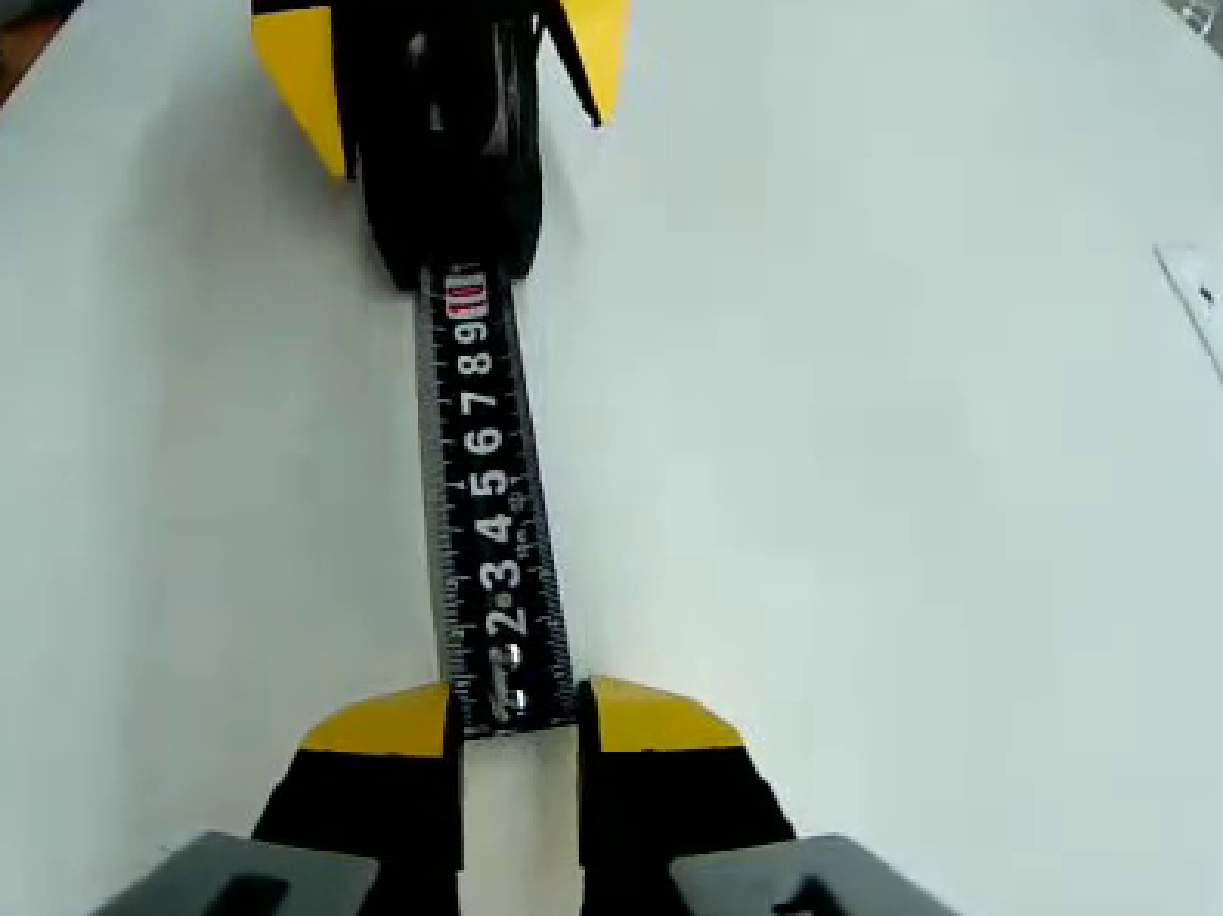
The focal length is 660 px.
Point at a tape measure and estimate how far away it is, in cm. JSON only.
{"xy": [506, 657], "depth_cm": 11.6}
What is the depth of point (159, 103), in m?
0.244
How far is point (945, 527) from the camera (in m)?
0.138
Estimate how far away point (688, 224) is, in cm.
19.0
